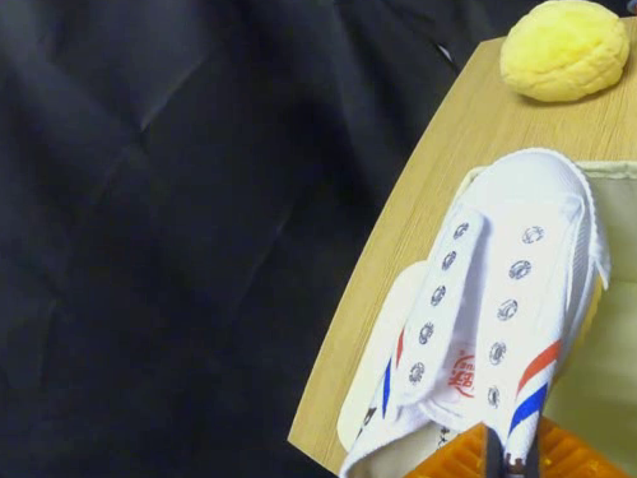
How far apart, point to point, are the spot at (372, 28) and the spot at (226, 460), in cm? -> 111.5 cm
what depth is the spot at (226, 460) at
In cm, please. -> 80.5 cm
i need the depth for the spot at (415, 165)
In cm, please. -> 58.9 cm
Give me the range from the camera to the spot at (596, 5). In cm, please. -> 35.8 cm
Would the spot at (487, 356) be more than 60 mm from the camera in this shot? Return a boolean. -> True
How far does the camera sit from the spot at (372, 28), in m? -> 0.832 m
